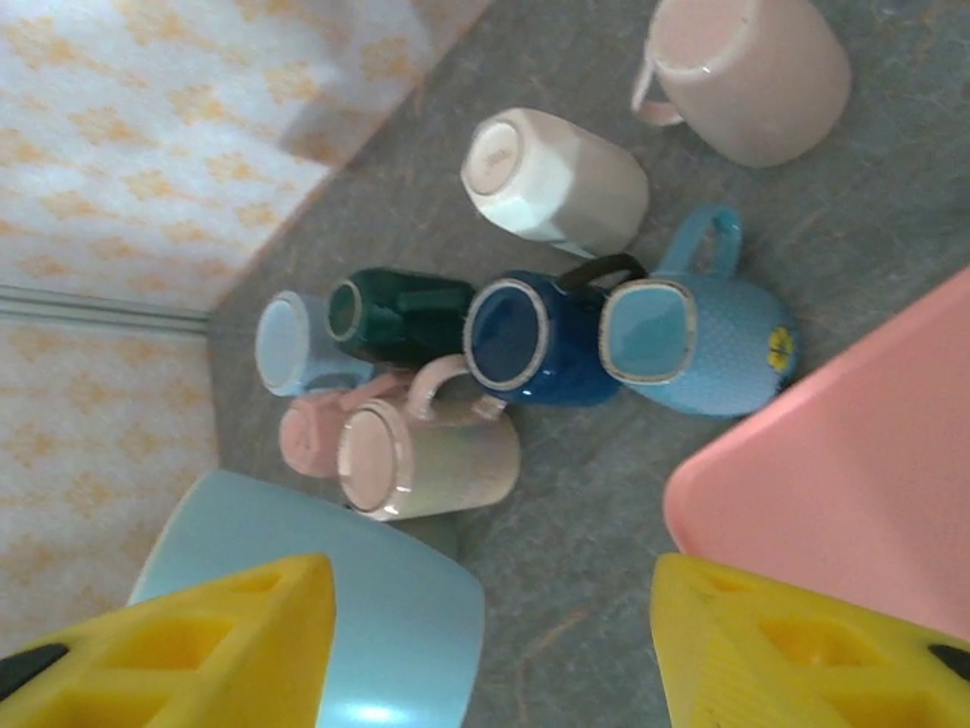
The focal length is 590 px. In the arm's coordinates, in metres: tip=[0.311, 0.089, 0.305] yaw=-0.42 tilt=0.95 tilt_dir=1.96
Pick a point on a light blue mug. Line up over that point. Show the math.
Light blue mug: at (349, 592)
Where the gripper would land: (899, 484)
Gap right in the picture: about -0.097 m
Gap up in the picture: about -0.024 m
Picture right, in the arm's axes = (cos(yaw), sin(yaw)) = (cos(-0.42), sin(-0.42)) = (0.913, -0.408)
Picture up, in the arm's axes = (-sin(yaw), cos(yaw)) = (0.408, 0.913)
Move = gap right * picture right + gap up * picture up = -0.097 * (0.913, -0.408) + (-0.024) * (0.408, 0.913) = (-0.098, 0.018) m
Goal = tip + move = (0.311, 0.089) + (-0.098, 0.018) = (0.213, 0.107) m
Length of the move = sqrt((-0.098)^2 + 0.018^2) = 0.100 m
Lined up to begin with (within 0.02 m)? 0.100 >= 0.02, so no
